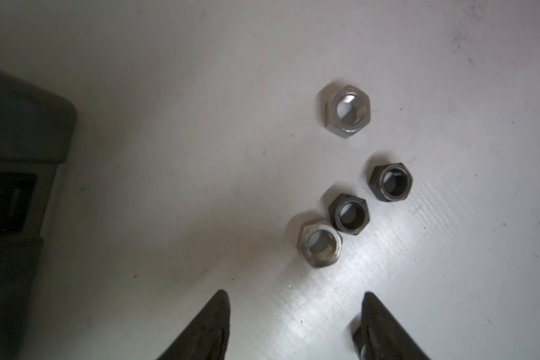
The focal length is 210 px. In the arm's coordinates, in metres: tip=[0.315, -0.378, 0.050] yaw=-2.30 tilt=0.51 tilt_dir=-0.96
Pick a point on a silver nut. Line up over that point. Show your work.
Silver nut: at (319, 243)
Where the gripper would land: (290, 276)
Gap right in the image ~ 0.017 m
Gap up in the image ~ 0.019 m
Image right, in the arm's axes = (cos(yaw), sin(yaw)) = (cos(-2.30), sin(-2.30)) = (-0.666, -0.746)
Image up, in the arm's axes = (-sin(yaw), cos(yaw)) = (0.746, -0.666)
Move = gap right * image right + gap up * image up = 0.017 * (-0.666, -0.746) + 0.019 * (0.746, -0.666) = (0.003, -0.025) m
New position = tip + move = (0.315, -0.378) + (0.003, -0.025) = (0.318, -0.403) m
Length of the move = sqrt(0.003**2 + (-0.025)**2) = 0.025 m
Lined up before moving (within 0.02 m)? 0.025 >= 0.02, so no
